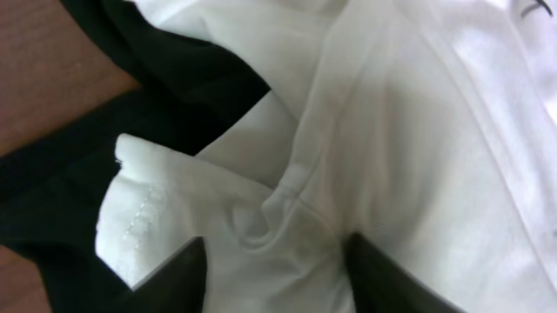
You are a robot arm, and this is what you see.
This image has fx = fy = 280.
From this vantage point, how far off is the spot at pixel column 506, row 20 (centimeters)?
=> 9.9 centimeters
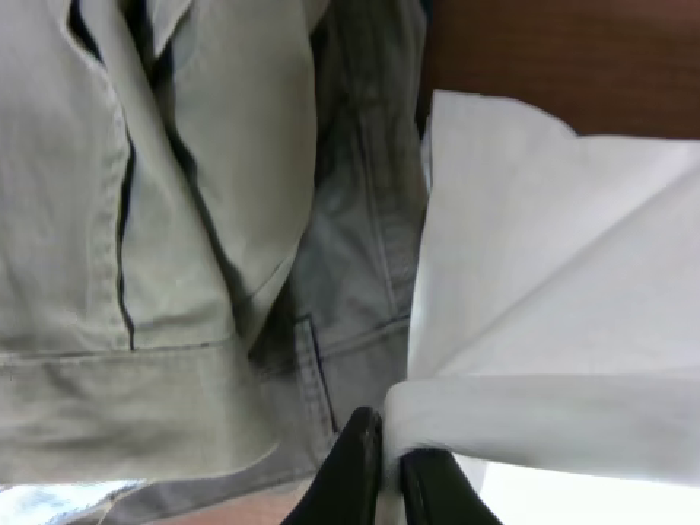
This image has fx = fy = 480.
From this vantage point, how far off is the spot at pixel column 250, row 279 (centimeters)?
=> 13.1 centimeters
